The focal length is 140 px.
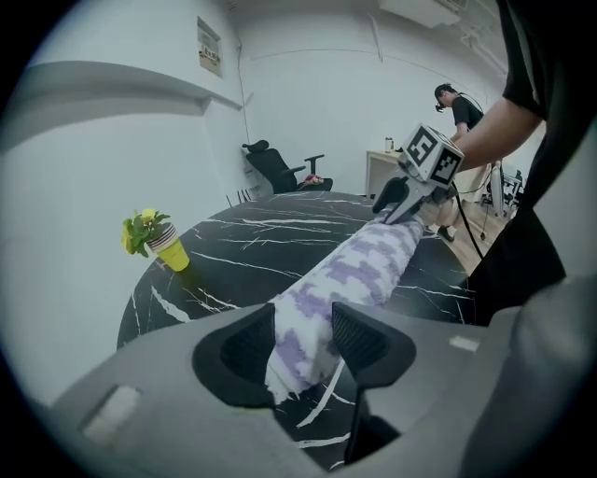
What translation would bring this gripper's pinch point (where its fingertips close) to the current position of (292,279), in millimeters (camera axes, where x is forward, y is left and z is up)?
(126, 23, -24)

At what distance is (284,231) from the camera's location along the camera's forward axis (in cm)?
35.7

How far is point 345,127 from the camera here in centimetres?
149.1

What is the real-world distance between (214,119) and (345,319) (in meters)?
1.554

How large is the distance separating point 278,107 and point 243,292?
195.3cm

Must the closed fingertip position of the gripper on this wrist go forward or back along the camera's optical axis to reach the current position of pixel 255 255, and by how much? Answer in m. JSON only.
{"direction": "forward", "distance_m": 0.187}

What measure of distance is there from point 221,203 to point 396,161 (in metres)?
1.745

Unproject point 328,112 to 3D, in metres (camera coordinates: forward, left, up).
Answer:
(1.384, -0.335, 1.487)

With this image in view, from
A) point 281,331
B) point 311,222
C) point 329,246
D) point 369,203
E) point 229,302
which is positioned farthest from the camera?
point 369,203

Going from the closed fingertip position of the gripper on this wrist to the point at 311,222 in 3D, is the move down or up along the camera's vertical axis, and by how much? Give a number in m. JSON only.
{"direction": "up", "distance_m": 0.085}

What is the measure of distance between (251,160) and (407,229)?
1.487 metres

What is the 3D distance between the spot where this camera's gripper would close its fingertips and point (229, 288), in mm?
186

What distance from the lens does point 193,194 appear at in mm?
821

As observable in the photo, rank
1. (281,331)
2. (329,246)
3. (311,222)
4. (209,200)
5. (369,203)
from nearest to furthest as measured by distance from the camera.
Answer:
(281,331) → (329,246) → (311,222) → (369,203) → (209,200)

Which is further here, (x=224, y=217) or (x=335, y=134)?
(x=335, y=134)

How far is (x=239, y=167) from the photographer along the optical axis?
4.513ft

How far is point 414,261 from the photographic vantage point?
22.6 cm

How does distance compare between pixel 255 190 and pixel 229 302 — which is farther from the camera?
pixel 255 190

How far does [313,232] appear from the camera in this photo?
33.9 centimetres

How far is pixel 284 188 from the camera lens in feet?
4.690

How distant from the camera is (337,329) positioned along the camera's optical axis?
3.46 inches

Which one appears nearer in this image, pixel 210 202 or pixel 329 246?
pixel 329 246

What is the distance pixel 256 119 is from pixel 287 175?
986mm

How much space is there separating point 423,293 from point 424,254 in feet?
0.330

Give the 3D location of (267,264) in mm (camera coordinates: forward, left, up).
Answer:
(270, 67, -60)

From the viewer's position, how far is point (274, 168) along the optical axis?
4.814ft

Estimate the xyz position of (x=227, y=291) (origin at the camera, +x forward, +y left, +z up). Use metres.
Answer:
(0.223, 0.131, -0.102)
